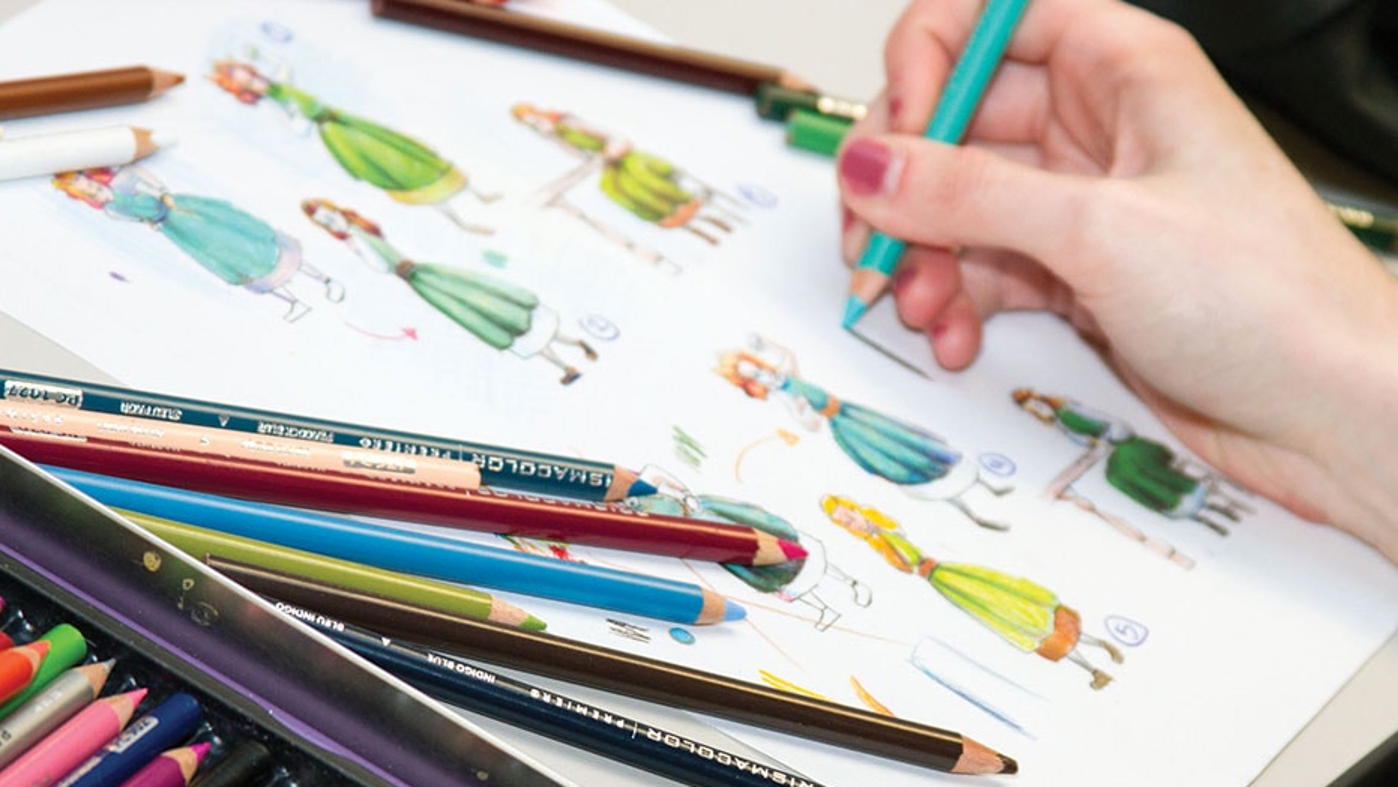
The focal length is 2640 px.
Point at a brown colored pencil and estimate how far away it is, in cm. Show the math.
Location: (631, 675)
Edge pixels: (212, 566), (1012, 768)
Apparent size = √((1012 − 212)² + (768 − 566)²) = 825 px
Real size ≈ 15.5 cm
Depth = focal length × real size / apparent size = 2640 × 15.5 / 825 = 49.6 cm
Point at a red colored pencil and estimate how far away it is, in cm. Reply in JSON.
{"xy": [412, 502], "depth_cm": 50.9}
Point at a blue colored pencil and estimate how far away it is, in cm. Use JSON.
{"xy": [308, 430], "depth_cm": 51.2}
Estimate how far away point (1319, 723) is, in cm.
53.9
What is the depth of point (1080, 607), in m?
0.549
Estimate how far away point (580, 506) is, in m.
0.517
